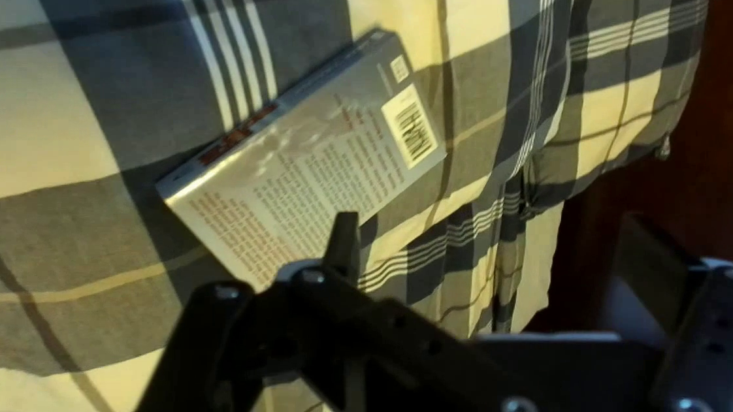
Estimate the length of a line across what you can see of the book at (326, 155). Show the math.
Physical size ≈ 18.2 cm
Endpoints: (202, 243), (418, 90)
Size in pixels = √((418 − 202)² + (243 − 90)²) = 265 px
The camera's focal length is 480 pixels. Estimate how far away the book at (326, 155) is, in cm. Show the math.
Depth = focal length × physical size / size in pixels = 480 × 18.2 / 265 = 33.0 cm
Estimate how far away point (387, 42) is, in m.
0.323
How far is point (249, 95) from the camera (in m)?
0.281
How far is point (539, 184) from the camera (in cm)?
83.4
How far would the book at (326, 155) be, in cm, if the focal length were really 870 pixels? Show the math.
Depth = focal length × physical size / size in pixels = 870 × 18.2 / 265 = 59.8 cm
